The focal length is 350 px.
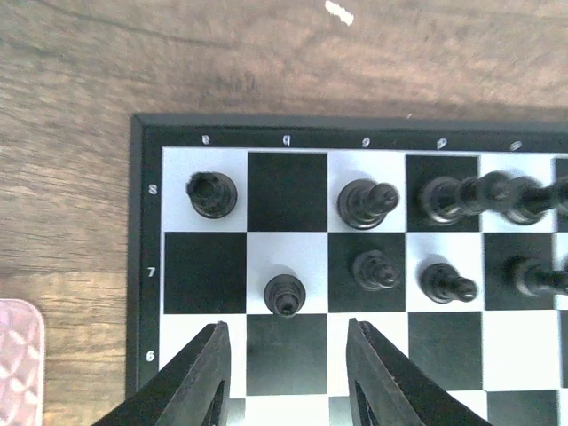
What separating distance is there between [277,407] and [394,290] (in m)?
0.064

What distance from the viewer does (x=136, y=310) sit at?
13.1cm

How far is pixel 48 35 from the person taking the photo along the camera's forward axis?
0.493 feet

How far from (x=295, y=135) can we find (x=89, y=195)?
92 mm

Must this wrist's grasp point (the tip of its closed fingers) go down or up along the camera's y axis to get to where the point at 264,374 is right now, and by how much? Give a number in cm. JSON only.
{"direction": "down", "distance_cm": 2.6}

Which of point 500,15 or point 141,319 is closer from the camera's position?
point 141,319

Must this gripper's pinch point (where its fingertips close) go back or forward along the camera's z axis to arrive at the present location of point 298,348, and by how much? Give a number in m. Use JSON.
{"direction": "forward", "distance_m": 0.039}

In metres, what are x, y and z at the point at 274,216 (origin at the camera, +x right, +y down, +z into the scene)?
(-0.005, 0.000, 0.135)

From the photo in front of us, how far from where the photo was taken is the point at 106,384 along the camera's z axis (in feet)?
0.475

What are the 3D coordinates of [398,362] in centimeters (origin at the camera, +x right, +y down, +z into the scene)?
(2.2, 2.8, 6.7)

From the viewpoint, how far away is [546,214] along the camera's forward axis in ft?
0.464

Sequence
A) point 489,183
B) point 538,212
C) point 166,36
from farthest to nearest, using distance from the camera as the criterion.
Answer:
point 166,36, point 538,212, point 489,183

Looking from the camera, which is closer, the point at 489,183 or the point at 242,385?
the point at 489,183

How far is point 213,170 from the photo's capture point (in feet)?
0.442

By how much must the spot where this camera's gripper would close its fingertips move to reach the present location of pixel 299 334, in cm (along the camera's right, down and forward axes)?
(0.4, 1.1, 3.9)

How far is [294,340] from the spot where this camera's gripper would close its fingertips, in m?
0.041

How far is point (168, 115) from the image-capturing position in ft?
0.445

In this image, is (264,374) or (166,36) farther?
(166,36)

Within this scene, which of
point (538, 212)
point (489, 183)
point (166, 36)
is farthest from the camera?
point (166, 36)

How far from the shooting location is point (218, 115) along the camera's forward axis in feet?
0.447

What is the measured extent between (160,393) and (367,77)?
14.8cm

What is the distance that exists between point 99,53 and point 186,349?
0.140 metres

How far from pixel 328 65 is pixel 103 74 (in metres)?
0.100

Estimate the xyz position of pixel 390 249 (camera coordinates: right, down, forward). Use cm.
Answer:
(4.1, 1.3, 13.7)

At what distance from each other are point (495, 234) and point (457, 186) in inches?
1.59

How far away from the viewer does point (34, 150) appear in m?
0.148

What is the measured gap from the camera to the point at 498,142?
0.142 m
